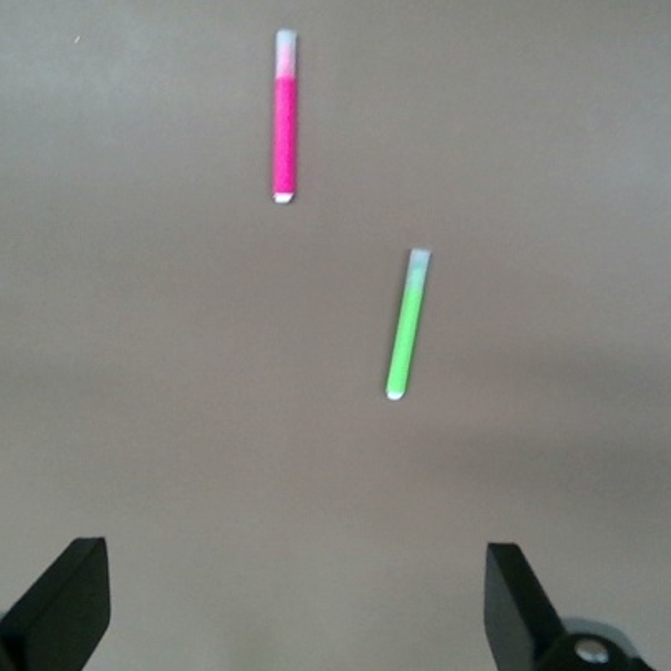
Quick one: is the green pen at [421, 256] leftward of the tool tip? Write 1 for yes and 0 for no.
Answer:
0
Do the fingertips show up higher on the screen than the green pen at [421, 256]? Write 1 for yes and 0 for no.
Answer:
0.
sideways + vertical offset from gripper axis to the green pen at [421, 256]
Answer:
Go 7.8 centimeters right and 7.3 centimeters up.
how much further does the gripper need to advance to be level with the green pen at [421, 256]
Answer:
39.3 centimeters or so.
